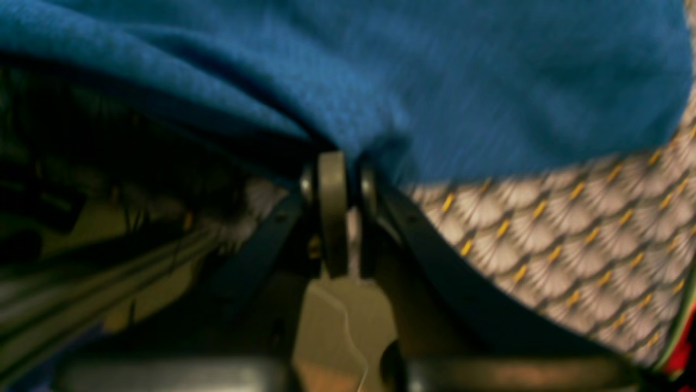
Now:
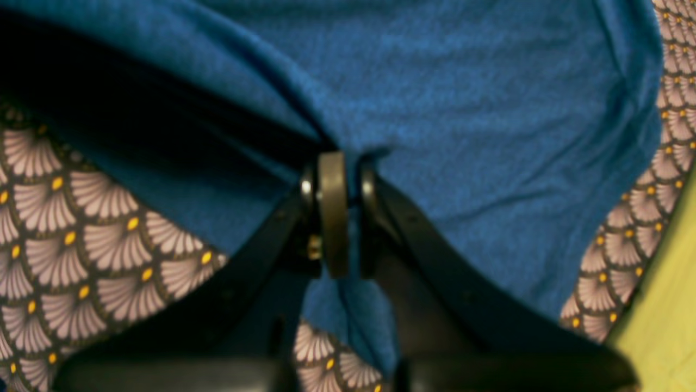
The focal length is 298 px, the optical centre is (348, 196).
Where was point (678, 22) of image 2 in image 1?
out of view
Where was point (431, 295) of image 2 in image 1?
on the gripper
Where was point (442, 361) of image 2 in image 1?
on the gripper
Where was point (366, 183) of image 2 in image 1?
on the gripper
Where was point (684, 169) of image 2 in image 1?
out of view
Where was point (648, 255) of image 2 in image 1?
out of view
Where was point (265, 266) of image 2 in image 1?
on the gripper
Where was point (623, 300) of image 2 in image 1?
out of view
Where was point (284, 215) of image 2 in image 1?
on the gripper
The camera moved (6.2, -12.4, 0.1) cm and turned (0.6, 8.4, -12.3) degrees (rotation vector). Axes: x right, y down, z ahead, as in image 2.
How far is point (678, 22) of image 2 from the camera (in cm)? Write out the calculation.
Match in image 1: out of view, so can't triangulate
Depth by eye ≈ 22.9 cm
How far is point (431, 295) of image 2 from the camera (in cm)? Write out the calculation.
Match in image 1: it moves with the camera, so can't triangulate
Depth by eye ≈ 6.1 cm
